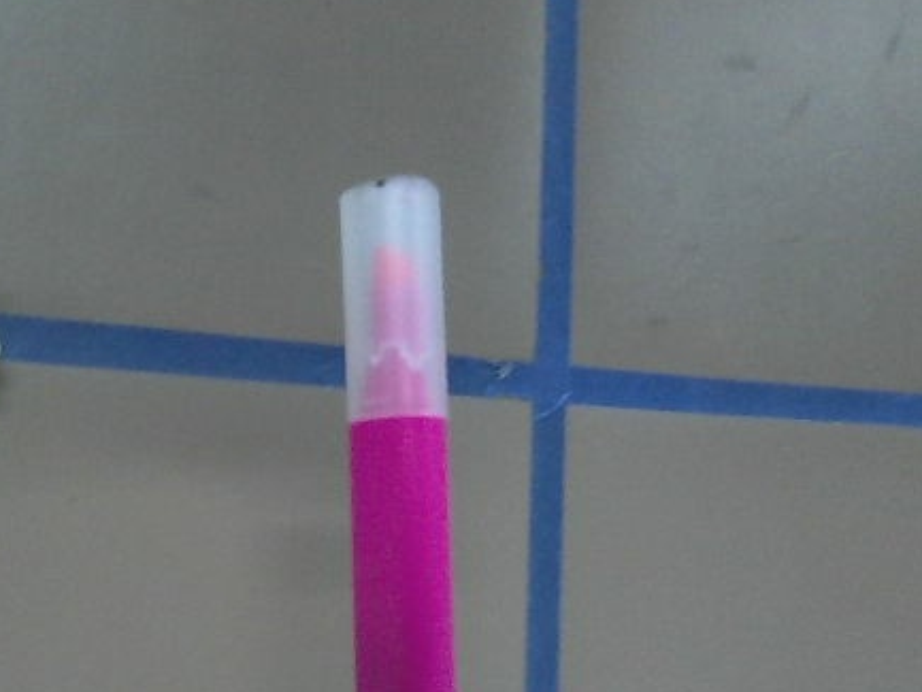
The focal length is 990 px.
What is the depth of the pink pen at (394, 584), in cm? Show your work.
Actual size ≈ 1.5 cm
Endpoints: (353, 586), (449, 583)
Apparent size = √((449 - 353)² + (586 - 583)²) = 96 px
Depth = focal length · actual size / apparent size = 990 · 1.5 / 96 = 15.5 cm
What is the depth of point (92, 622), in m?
0.21
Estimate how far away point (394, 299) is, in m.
0.15
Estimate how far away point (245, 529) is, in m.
0.23
